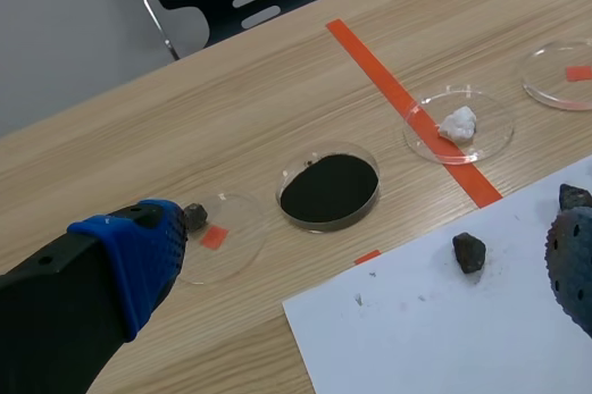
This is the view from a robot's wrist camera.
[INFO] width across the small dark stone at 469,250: 2 cm
